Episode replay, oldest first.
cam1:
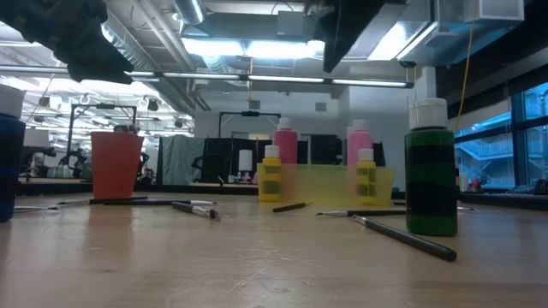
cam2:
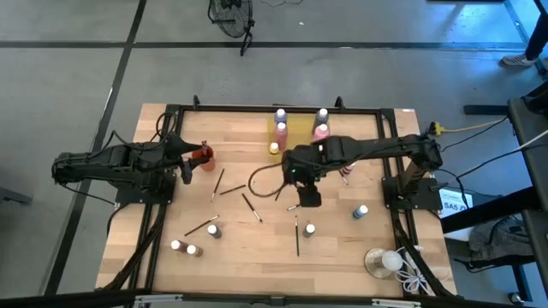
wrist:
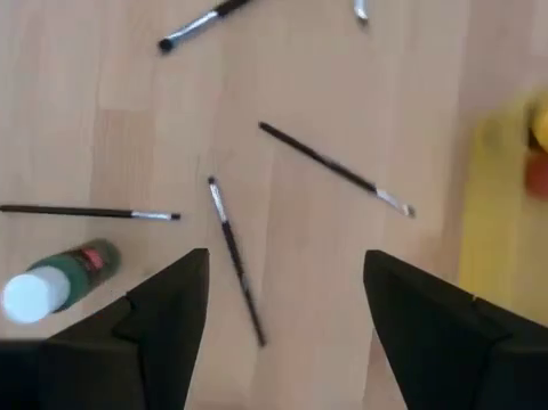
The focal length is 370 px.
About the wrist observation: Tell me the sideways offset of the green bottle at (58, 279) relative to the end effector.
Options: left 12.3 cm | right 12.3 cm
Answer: left 12.3 cm
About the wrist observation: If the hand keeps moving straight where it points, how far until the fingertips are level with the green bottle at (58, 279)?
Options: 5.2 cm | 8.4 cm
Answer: 8.4 cm
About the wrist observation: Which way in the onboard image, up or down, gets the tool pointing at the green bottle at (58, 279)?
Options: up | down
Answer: down
